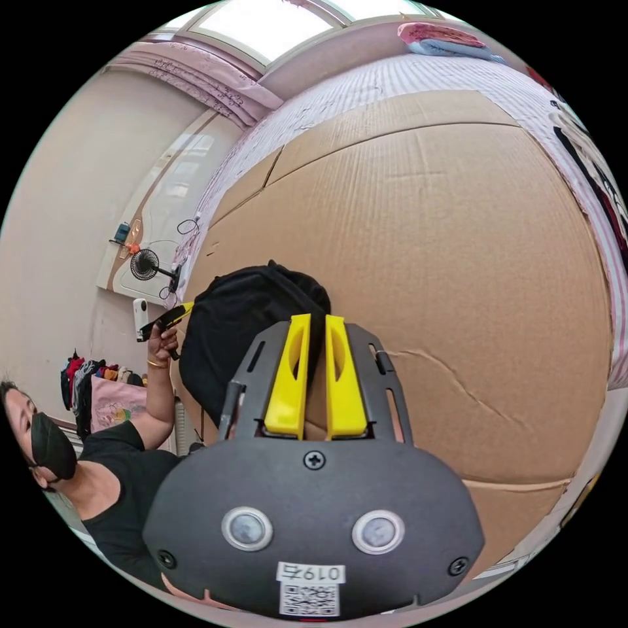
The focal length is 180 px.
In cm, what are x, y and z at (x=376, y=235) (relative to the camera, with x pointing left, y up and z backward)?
(-8.2, 11.2, -22.9)

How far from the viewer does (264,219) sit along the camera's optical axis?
44.0 centimetres

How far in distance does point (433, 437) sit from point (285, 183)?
0.611 m

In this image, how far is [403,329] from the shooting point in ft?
0.603

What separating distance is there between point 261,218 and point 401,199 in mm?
381

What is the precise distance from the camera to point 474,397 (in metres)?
0.124

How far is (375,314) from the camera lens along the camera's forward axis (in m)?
0.207

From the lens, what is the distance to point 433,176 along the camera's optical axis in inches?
7.44

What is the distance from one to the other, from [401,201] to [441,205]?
0.059m

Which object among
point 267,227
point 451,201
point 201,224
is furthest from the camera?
point 201,224

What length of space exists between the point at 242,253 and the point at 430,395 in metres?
0.515

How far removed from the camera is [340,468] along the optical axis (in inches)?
1.64

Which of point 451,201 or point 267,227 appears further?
point 267,227

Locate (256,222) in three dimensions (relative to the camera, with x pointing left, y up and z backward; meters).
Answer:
(0.173, 0.274, -0.470)

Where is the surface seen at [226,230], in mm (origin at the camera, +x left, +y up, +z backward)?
(358, 346, -631)

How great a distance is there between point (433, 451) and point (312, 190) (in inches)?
18.77

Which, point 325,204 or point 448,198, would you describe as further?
point 325,204

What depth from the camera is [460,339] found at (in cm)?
14.6

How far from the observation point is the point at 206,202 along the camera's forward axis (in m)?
1.187

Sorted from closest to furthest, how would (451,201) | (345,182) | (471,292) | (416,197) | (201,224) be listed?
(471,292)
(451,201)
(416,197)
(345,182)
(201,224)

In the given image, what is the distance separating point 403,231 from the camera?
0.206 metres

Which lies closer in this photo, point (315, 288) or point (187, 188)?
point (315, 288)

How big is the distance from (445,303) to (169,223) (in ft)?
6.079
